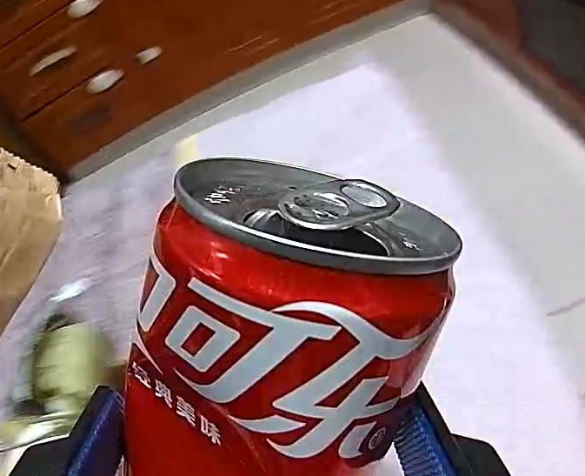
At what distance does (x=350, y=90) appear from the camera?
49.8 centimetres

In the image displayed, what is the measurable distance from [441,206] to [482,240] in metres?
0.04

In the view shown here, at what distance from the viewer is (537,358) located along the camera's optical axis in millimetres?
269

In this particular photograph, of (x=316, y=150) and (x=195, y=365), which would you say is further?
(x=316, y=150)

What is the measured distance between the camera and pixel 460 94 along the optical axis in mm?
1206

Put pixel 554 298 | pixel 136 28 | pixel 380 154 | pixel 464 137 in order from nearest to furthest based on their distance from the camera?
pixel 380 154 → pixel 554 298 → pixel 464 137 → pixel 136 28

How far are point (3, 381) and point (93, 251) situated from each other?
0.15 metres

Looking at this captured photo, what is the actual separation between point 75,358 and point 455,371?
211 millimetres

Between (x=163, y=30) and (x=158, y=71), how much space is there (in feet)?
0.41

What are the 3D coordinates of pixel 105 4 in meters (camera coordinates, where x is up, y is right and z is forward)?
(0.621, -0.483, 1.259)

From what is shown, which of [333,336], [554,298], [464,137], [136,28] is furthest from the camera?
[136,28]

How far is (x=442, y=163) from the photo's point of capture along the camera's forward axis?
0.39 m

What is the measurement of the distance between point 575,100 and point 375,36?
741 millimetres

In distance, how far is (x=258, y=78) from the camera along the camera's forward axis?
152.0 centimetres

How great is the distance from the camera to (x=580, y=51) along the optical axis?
0.82m

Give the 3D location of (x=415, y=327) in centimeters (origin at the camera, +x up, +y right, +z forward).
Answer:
(-1.5, 2.1, 8.8)

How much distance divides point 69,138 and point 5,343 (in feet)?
3.85

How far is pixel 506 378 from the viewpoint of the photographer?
26.8 centimetres

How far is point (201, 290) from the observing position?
85 mm

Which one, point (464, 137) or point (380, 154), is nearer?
point (380, 154)

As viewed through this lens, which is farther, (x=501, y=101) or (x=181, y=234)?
(x=501, y=101)

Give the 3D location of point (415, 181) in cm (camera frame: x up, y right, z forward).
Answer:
(4.2, 9.1, 38.9)

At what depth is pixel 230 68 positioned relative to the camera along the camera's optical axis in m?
1.49
